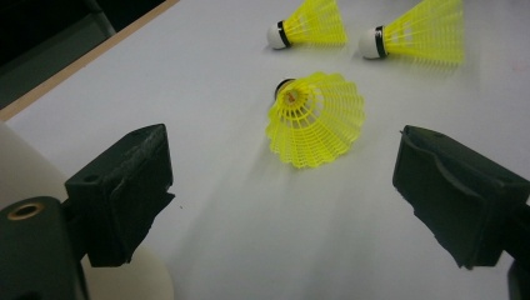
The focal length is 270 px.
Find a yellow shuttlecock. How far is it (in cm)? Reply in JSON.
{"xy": [314, 28], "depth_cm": 27.8}
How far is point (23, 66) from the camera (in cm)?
138.3
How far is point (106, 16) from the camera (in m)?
1.642
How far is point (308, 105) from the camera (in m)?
0.203
